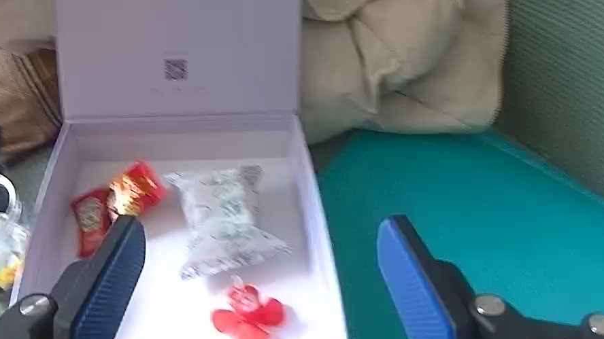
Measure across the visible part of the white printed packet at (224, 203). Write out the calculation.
True size ≈ 8.3 cm
Edges: (219, 168), (236, 268)
Size in the image = √((236 - 219)² + (268 - 168)²) = 101 px
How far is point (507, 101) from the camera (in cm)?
46.6
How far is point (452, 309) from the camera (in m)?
0.073
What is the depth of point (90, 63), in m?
0.359
